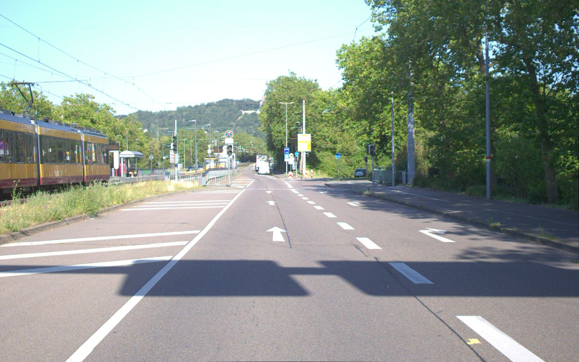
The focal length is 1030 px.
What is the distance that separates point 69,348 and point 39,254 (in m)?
9.04

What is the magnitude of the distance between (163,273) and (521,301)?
5.02 m

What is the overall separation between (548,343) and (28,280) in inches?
277

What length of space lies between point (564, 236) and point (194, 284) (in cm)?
1116

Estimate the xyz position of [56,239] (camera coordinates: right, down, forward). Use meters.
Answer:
(-4.54, 1.21, 20.28)

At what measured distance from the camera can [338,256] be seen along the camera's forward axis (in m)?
17.9

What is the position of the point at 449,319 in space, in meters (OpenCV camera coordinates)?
(1.64, 1.43, 10.47)

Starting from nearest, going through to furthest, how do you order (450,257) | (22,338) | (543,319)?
(22,338), (543,319), (450,257)

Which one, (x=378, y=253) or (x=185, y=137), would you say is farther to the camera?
(x=185, y=137)

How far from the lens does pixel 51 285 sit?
12675 mm

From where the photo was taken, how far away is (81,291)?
1220 cm

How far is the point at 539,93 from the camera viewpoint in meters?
37.8

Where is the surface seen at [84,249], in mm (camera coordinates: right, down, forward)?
(-3556, 1259, 18122)

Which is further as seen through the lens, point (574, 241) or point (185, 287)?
point (574, 241)

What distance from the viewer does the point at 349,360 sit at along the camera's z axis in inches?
319

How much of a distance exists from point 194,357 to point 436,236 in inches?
622

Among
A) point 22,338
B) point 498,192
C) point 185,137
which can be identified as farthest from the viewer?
point 185,137

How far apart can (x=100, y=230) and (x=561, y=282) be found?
12527mm

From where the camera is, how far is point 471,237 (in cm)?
2328

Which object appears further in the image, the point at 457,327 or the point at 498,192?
the point at 498,192

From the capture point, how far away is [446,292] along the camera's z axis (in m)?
12.7

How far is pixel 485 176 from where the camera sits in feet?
161

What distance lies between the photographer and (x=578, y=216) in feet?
96.5
